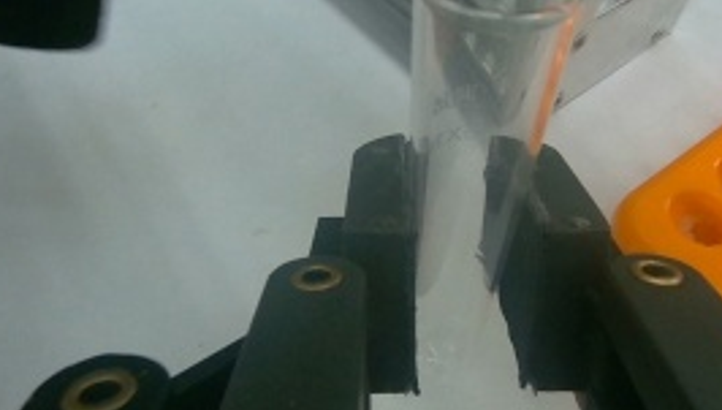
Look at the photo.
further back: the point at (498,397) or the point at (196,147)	The point at (196,147).
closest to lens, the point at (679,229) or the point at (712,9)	The point at (679,229).
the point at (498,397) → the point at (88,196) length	16.2 centimetres.
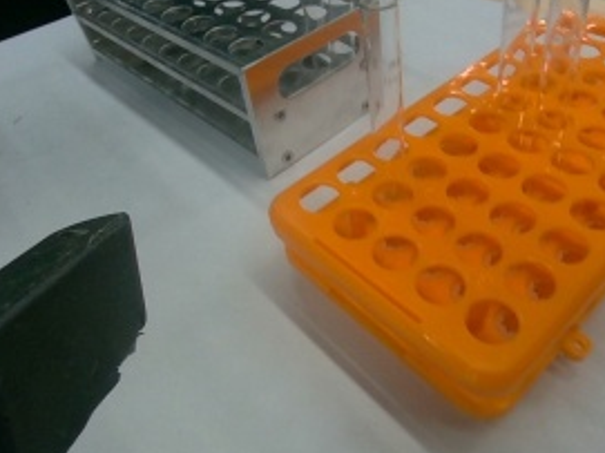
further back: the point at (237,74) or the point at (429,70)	The point at (429,70).
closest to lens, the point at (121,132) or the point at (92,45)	The point at (121,132).
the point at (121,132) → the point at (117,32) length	7.2 centimetres.
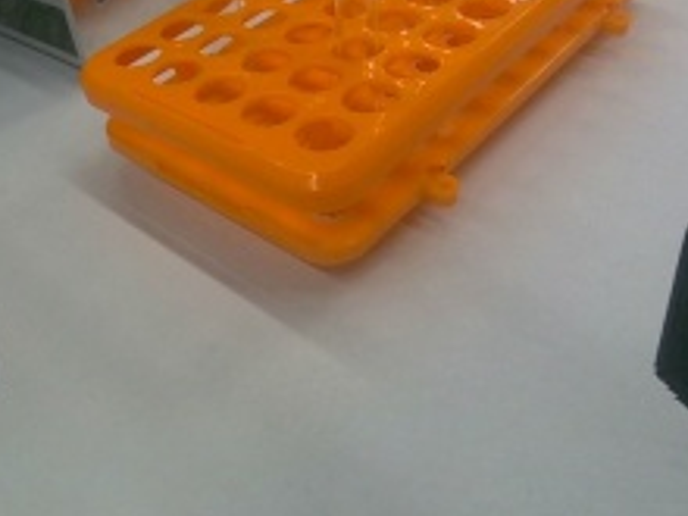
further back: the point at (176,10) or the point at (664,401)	The point at (176,10).
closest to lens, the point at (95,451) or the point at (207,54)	The point at (95,451).
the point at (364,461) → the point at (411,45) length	13.8 centimetres.
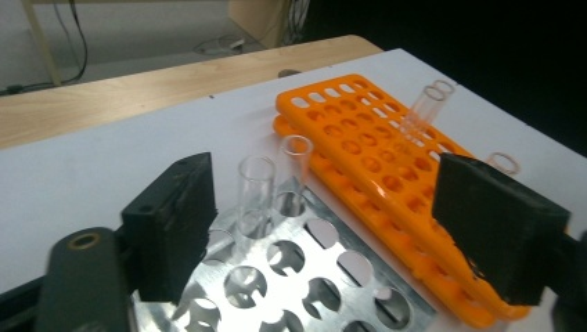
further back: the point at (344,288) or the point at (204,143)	The point at (204,143).
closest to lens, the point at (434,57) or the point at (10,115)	The point at (10,115).
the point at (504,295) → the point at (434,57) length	120.5 centimetres.
